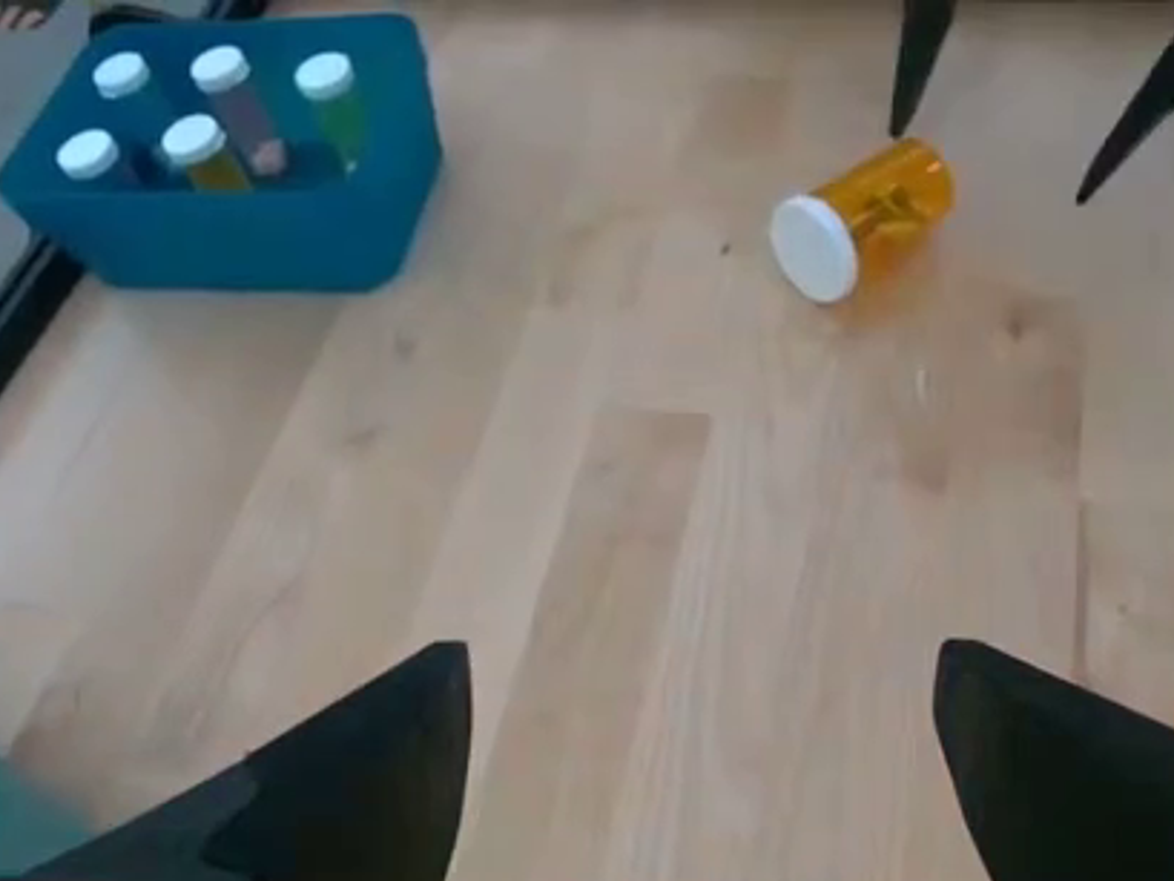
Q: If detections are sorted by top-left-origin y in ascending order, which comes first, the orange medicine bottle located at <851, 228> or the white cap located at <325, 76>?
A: the white cap
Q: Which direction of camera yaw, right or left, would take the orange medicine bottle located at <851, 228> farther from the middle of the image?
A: left
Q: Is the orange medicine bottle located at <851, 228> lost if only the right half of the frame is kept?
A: no
